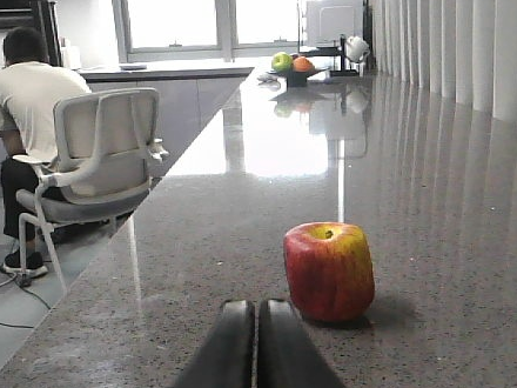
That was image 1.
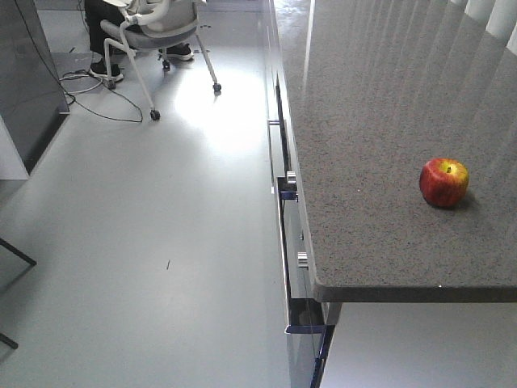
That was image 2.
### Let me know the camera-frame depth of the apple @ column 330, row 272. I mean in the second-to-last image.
40.3cm

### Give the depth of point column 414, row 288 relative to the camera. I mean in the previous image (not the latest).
47.8cm

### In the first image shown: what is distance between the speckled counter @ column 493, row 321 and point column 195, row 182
53.3cm

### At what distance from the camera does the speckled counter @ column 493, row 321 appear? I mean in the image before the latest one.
41.9cm

